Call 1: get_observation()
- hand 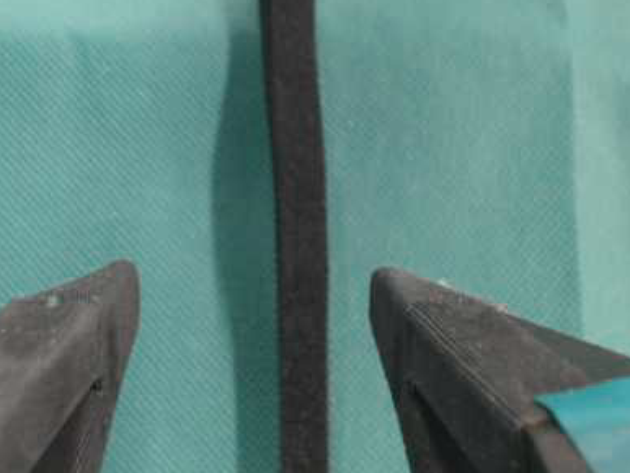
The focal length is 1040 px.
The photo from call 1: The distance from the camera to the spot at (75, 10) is 21.8 cm.
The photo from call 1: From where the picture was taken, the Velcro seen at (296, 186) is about 20.5 cm away.
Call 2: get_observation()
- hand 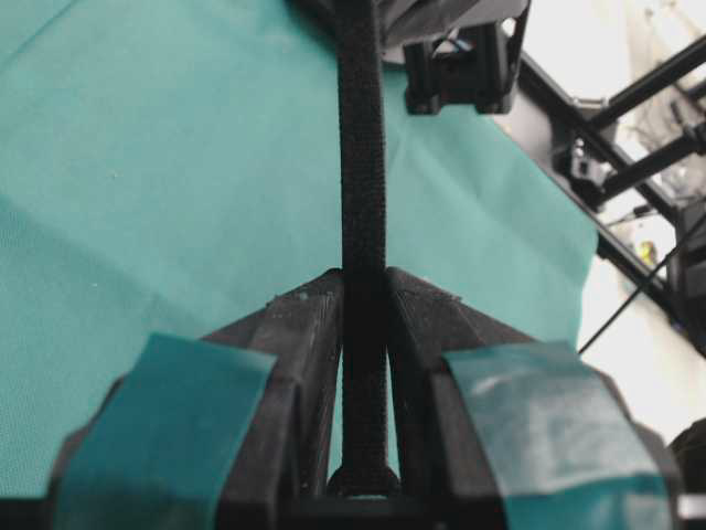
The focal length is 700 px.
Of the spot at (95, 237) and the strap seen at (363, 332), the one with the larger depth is the spot at (95, 237).
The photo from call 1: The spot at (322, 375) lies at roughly 19.9 cm from the camera.
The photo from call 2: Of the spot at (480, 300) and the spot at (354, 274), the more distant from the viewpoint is the spot at (480, 300).
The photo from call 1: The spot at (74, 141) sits 21.2 cm from the camera.
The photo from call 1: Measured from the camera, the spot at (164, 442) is 20.0 cm away.
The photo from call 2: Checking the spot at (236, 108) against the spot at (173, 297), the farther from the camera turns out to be the spot at (236, 108).
